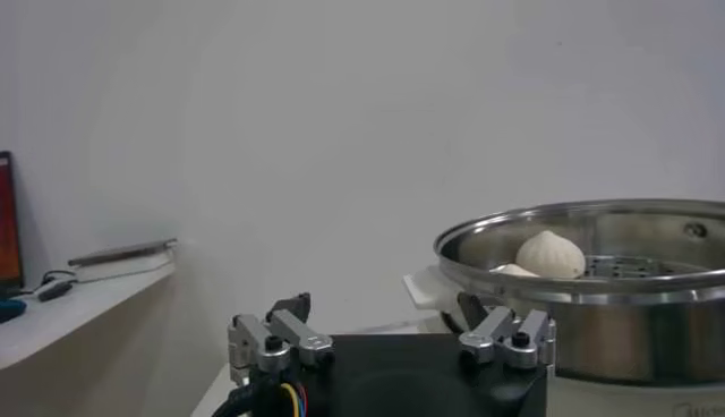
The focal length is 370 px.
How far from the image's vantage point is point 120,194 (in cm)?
65.8

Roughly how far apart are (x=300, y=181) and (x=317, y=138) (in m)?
0.082

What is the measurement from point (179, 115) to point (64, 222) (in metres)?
0.286

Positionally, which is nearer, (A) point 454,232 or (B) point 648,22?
(A) point 454,232

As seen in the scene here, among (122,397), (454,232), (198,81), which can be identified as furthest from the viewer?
(122,397)

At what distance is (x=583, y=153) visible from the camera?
68.2 centimetres

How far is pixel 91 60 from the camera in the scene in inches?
24.76

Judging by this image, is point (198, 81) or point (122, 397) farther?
point (122, 397)

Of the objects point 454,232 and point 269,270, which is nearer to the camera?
point 454,232

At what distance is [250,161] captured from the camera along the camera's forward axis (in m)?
0.661

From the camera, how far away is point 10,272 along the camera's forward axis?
626 millimetres

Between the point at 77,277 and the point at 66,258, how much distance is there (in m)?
0.097

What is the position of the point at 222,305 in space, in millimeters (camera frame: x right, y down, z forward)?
(-268, 174, 693)

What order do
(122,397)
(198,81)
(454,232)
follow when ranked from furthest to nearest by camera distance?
(122,397), (198,81), (454,232)

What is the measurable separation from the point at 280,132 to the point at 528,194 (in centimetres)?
46.7

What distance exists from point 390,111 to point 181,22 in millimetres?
386

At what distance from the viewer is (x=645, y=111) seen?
0.676 m

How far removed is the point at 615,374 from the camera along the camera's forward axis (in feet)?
0.789

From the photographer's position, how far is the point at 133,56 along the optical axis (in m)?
0.631

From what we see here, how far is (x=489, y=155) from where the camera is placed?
67.6cm

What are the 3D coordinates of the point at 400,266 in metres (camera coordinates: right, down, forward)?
(0.065, 0.103, 0.700)

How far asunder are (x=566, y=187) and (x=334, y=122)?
0.445 meters

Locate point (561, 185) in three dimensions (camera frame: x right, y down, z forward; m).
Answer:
(0.363, -0.050, 0.689)
